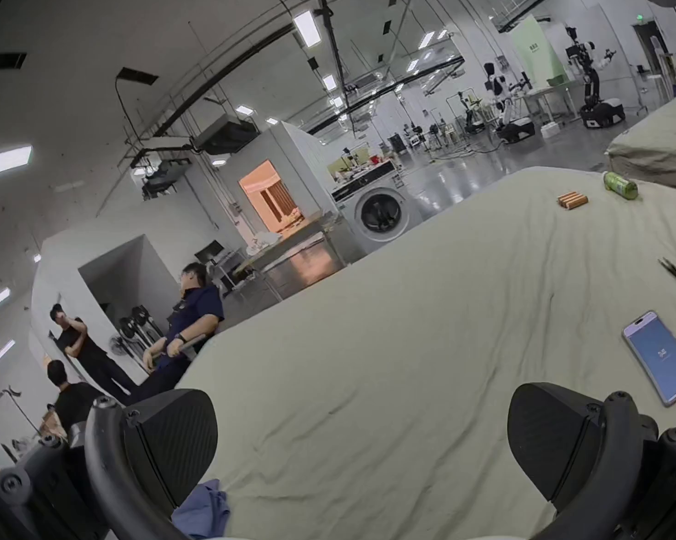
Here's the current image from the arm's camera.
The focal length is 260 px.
Input: If I'm looking through this camera, how far away is point (577, 339)?
(1) 21in
(2) 11in
Output: (2)
Input: Is it the case that point (317, 111) is closer to the camera than point (465, 215)?
(1) Yes
(2) No
Output: (2)
Input: How far does point (547, 368) lie from the point of view of this shot?
(1) 39in
(2) 21in
(3) 12in
(4) 72in
Output: (3)
Input: What is the distance between point (317, 111) and point (547, 368), measured point to point?
(1) 207in
(2) 373in
(3) 672in
Output: (2)
Input: whats closer to the camera point (364, 400) or point (512, 326)
(1) point (364, 400)
(2) point (512, 326)
Output: (2)
Input: At what distance from the camera does point (356, 111) appear?
(1) 607in
(2) 289in
(3) 1275in
Output: (2)
Input: How far apart, point to point, are point (512, 326) and point (465, 215)?
(1) 15in
(2) 25in
Output: (2)
